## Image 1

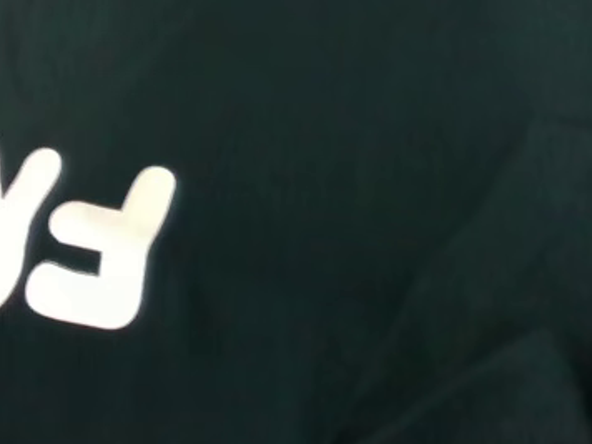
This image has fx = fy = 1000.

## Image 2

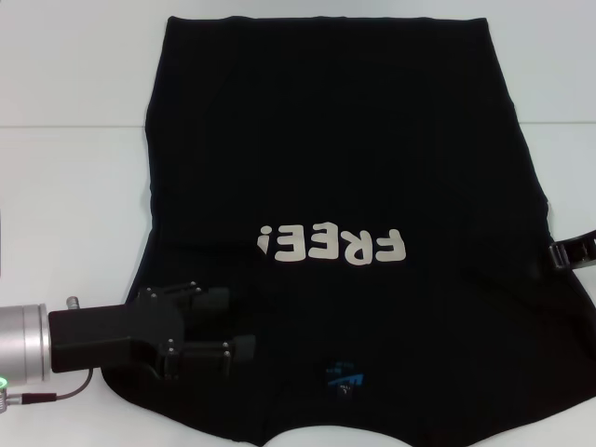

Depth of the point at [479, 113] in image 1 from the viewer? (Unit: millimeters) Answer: 248 millimeters
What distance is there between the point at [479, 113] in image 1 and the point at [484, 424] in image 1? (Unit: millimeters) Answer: 76 millimeters
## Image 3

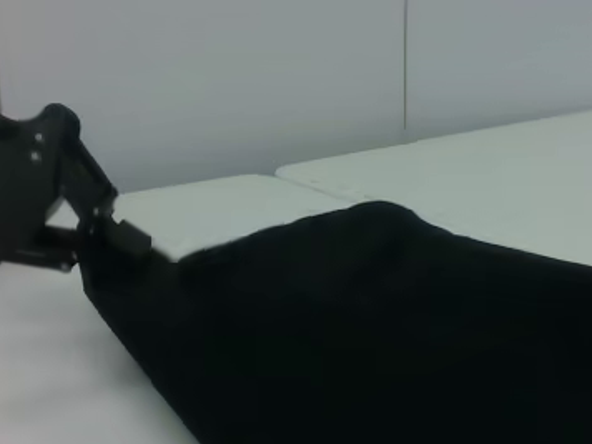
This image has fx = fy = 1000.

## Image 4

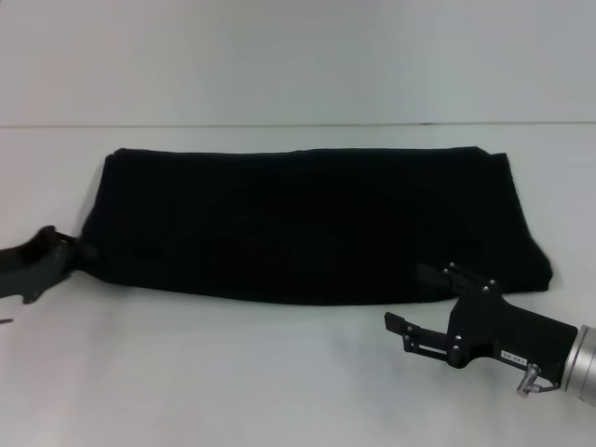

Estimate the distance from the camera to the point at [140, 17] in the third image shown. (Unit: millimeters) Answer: 835 millimeters
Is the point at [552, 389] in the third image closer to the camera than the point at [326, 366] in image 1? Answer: no
